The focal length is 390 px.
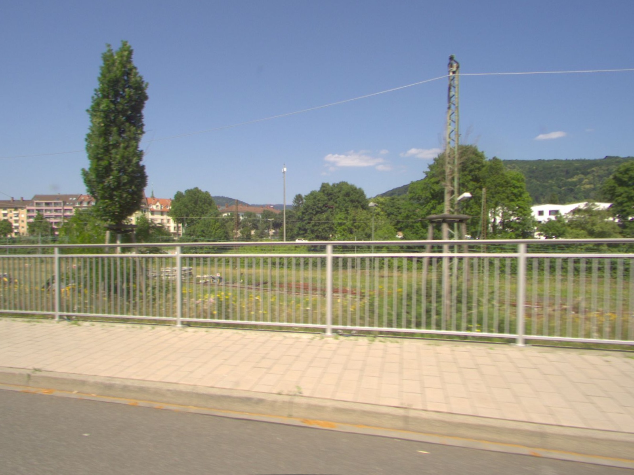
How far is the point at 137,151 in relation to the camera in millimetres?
8450

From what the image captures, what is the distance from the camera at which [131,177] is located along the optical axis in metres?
8.36

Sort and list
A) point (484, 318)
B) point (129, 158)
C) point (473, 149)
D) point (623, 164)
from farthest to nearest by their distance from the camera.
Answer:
1. point (623, 164)
2. point (129, 158)
3. point (473, 149)
4. point (484, 318)

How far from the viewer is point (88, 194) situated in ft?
27.0

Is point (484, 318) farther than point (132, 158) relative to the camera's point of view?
No

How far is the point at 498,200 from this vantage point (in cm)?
7526

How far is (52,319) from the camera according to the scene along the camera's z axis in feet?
21.4

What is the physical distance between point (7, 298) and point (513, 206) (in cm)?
8077

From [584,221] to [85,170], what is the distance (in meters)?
82.2

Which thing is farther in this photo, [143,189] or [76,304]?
[143,189]

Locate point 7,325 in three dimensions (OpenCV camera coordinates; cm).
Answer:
(-514, 140, 614)

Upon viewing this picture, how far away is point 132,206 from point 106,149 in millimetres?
1276

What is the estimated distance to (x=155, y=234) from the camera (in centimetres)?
981

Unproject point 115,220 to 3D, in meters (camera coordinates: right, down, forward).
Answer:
(-4.63, -0.38, 8.68)

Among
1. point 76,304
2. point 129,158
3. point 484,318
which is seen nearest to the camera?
point 484,318

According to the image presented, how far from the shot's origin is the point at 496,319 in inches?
241

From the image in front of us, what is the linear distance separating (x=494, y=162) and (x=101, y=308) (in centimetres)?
8411

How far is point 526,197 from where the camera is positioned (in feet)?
256

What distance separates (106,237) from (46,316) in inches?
79.5

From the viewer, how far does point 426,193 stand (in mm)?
80814

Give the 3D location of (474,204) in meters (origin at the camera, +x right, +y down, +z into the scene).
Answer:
(31.47, -6.42, 80.40)

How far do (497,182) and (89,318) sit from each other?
80.0 meters
